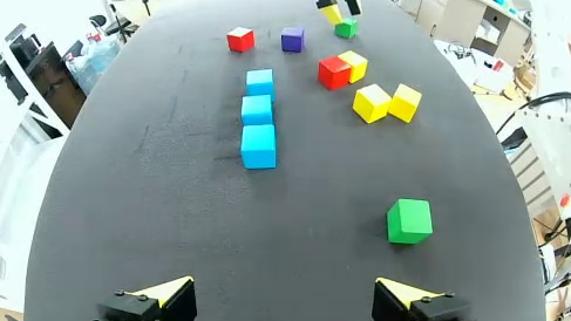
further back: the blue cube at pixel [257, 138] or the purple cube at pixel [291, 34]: purple cube
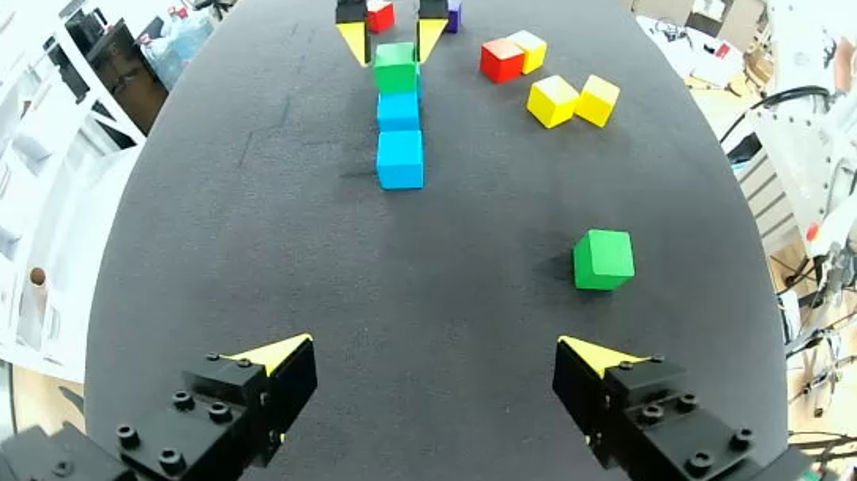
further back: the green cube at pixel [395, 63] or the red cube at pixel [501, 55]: red cube
